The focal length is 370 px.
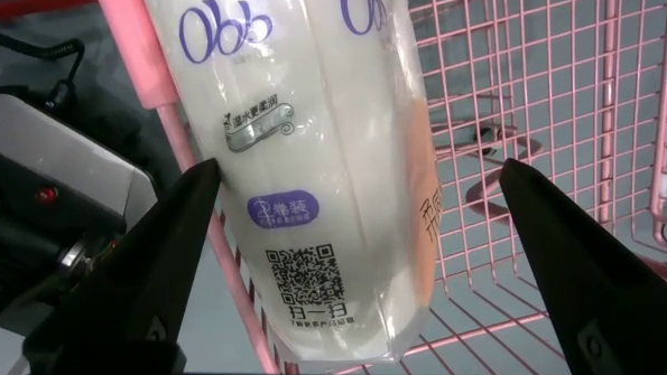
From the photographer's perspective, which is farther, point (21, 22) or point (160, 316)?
point (21, 22)

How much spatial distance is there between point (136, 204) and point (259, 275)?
574mm

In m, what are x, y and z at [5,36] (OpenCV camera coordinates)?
(-0.564, -0.260, 0.623)

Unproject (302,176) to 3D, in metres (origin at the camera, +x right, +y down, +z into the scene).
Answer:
(-0.011, -0.004, 0.122)

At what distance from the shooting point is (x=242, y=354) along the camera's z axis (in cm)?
102.1

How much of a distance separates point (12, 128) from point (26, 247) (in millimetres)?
222

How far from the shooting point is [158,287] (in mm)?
81

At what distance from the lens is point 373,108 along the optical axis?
0.386 feet

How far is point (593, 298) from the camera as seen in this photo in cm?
8.1

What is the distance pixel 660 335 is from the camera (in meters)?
0.07

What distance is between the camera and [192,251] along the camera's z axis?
0.10 metres

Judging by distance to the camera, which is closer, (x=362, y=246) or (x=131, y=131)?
(x=362, y=246)

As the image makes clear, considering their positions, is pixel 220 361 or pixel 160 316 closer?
pixel 160 316

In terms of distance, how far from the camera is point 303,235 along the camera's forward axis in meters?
0.13

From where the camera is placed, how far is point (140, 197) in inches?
24.50

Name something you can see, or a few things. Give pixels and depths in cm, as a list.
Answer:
- white tissue pack (321, 185): 12.3 cm

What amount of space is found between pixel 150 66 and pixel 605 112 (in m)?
0.41

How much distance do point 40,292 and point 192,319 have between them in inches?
14.79
